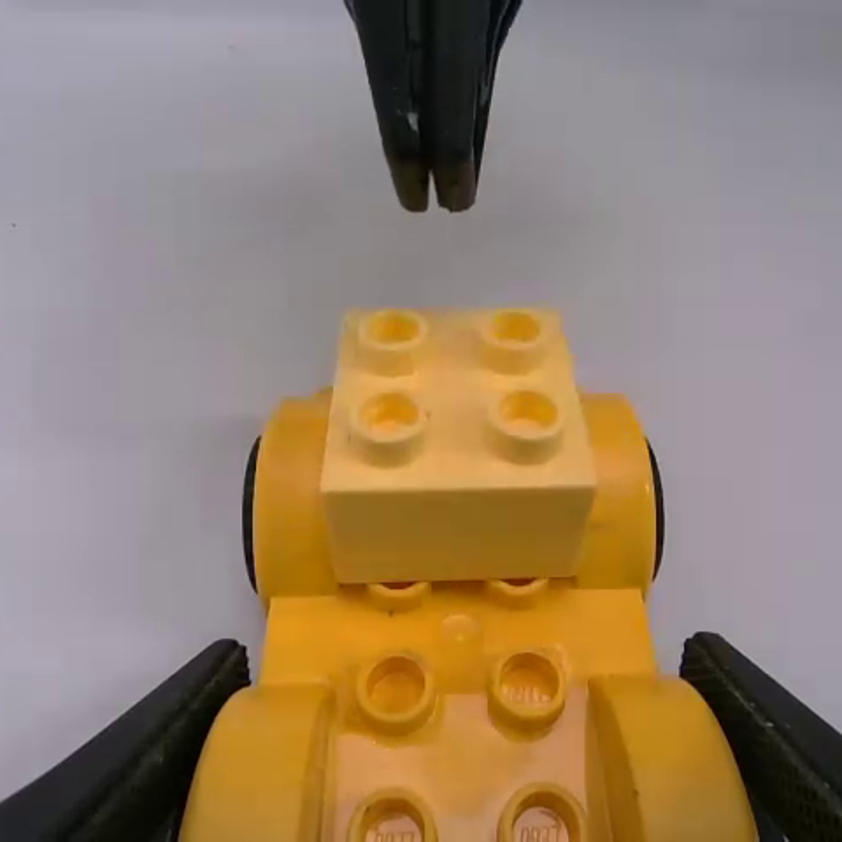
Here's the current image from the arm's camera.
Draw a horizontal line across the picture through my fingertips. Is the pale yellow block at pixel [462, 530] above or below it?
above
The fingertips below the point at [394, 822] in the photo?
no
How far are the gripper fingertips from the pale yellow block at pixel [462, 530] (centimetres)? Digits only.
2.4
